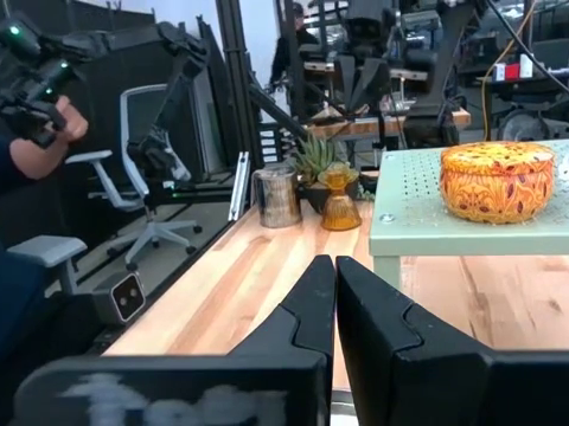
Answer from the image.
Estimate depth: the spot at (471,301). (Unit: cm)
38.6

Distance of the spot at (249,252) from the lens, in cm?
57.8

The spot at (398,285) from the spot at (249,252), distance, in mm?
369

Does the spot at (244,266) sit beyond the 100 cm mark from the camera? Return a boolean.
false

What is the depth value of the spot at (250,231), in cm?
66.0

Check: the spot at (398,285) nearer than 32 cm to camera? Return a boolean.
true

